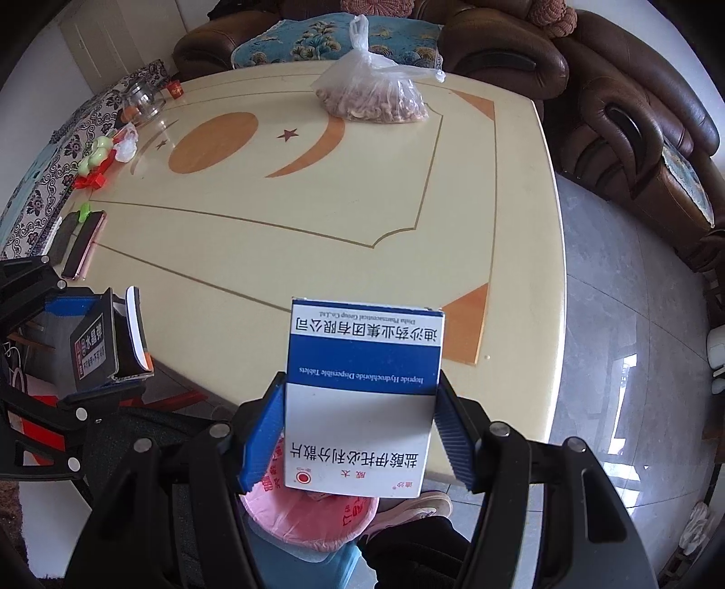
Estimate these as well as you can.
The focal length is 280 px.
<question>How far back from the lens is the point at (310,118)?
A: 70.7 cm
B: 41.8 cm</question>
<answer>B</answer>
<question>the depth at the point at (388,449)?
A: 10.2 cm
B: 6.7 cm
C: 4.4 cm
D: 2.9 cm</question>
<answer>A</answer>
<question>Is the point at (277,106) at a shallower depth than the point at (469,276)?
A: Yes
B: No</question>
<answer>B</answer>
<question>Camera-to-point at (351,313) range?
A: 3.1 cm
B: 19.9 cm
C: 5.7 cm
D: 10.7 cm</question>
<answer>D</answer>
